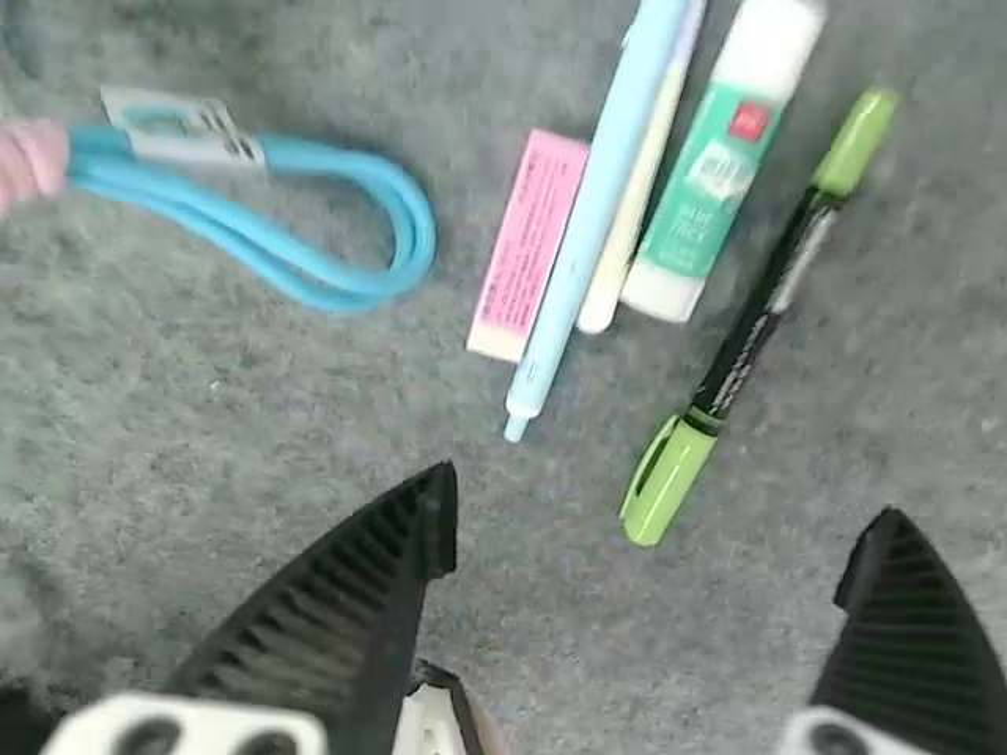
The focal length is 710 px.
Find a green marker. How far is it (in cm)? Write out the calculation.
Location: (754, 316)
Edges: (629, 538), (877, 90)
Span in the image = √((877 - 629)² + (538 - 90)²) = 512 px
Real span ≈ 14.1 cm
Depth = focal length · real span / span in the image = 710 · 14.1 / 512 = 19.6 cm
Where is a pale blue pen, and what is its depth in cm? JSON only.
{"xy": [598, 205], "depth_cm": 18.3}
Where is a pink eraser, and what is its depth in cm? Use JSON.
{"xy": [526, 244], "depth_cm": 18.5}
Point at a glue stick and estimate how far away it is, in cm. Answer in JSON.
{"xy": [724, 156], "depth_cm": 17.7}
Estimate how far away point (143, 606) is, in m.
0.234
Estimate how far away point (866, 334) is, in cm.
21.0
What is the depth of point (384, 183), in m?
0.187
